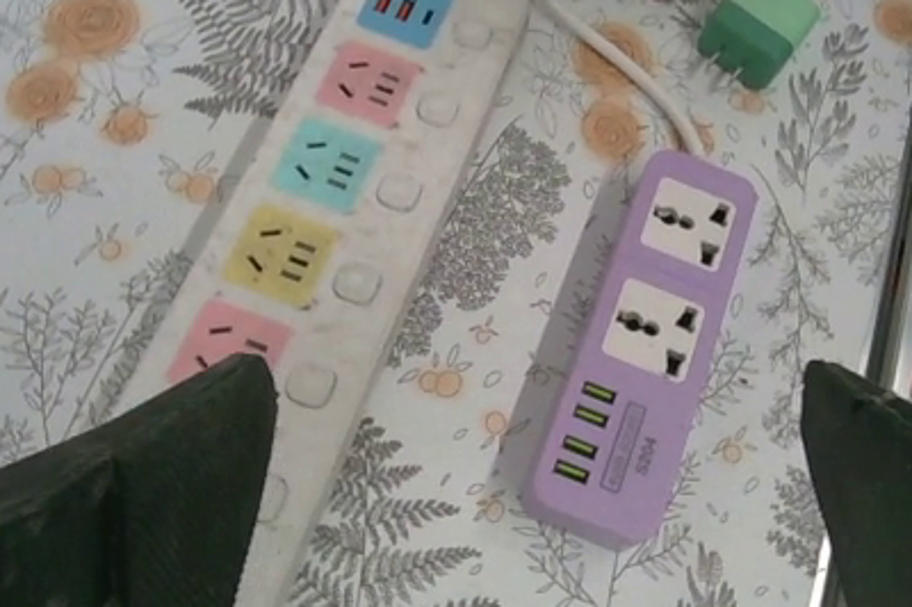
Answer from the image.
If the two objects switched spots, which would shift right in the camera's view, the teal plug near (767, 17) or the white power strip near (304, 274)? the white power strip
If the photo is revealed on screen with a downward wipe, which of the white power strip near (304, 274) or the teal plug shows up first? the teal plug
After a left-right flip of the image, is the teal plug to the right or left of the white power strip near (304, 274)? left
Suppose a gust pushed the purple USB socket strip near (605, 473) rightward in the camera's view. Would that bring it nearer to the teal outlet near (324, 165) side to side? no
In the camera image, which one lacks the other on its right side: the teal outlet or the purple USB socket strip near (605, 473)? the purple USB socket strip
